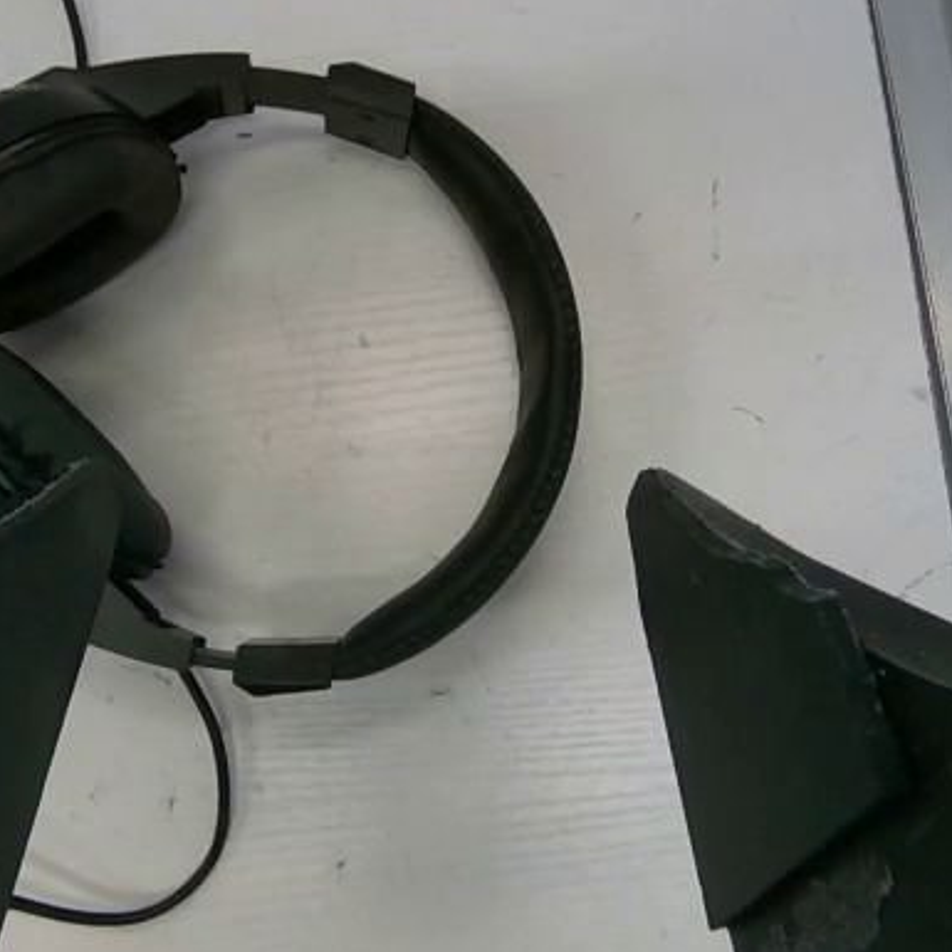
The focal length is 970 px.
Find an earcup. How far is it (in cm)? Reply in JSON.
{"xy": [18, 419], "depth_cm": 21.9}
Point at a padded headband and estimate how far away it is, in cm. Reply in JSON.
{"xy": [369, 110], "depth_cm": 26.4}
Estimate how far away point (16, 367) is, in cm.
22.4
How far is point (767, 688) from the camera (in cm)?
9.5
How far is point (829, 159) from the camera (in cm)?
28.5
